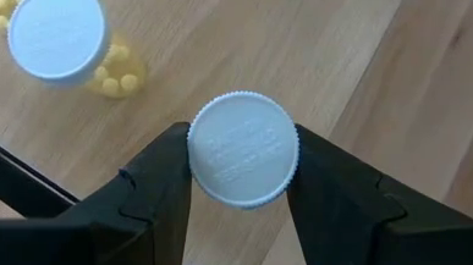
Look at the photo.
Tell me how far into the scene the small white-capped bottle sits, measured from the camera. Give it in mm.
91 mm
